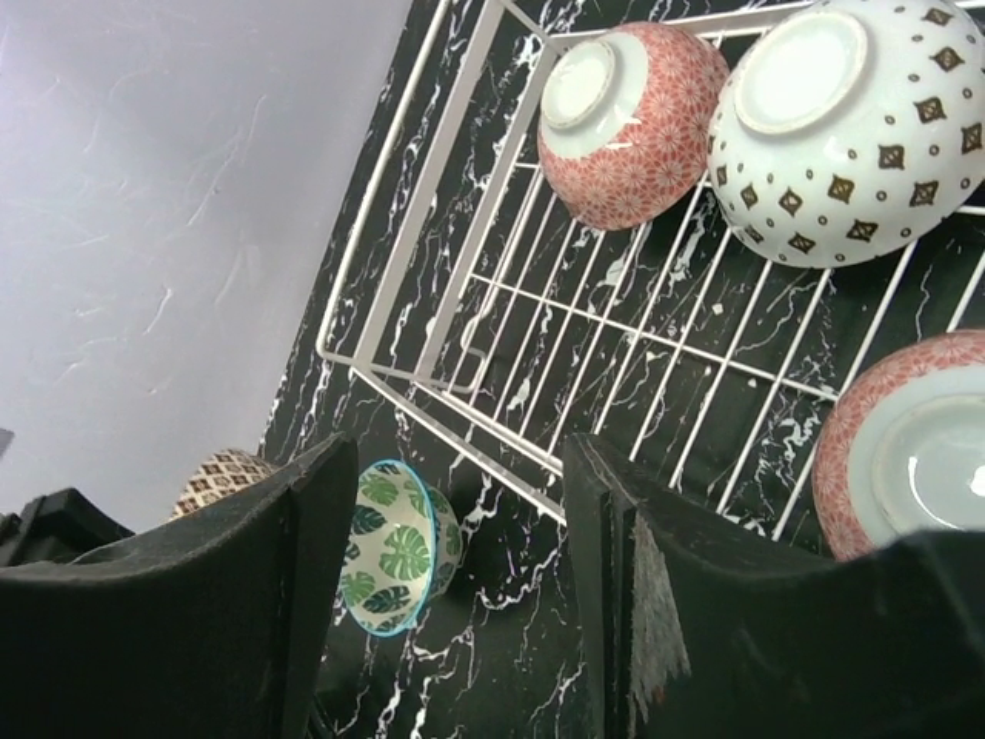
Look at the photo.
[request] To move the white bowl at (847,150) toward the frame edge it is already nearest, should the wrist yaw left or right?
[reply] left
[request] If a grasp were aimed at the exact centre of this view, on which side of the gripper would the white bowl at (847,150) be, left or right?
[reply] right
